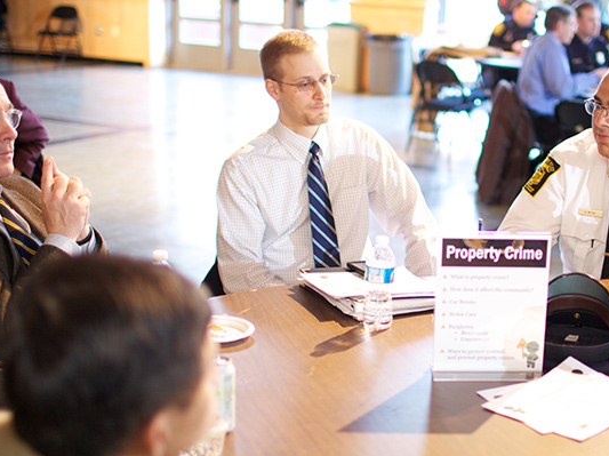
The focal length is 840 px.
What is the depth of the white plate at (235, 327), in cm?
183.8
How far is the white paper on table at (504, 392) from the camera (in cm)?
161.9
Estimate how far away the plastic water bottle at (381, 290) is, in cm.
195.4
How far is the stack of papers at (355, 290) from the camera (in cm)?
204.1
